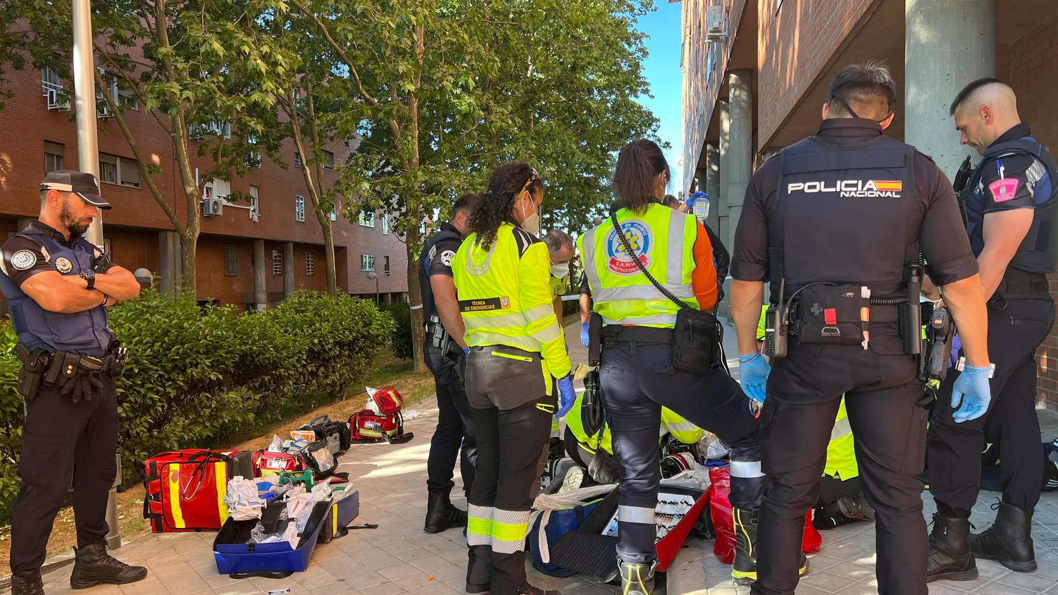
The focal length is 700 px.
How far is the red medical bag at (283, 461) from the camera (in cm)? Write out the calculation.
Endpoints: (254, 470), (304, 462)
Actual size ~ 38.1 cm
Apparent size = sqrt((304 - 254)**2 + (470 - 462)**2) = 51 px
Distance = focal length * actual size / apparent size = 700 * 38.1 / 51 = 522.9 cm
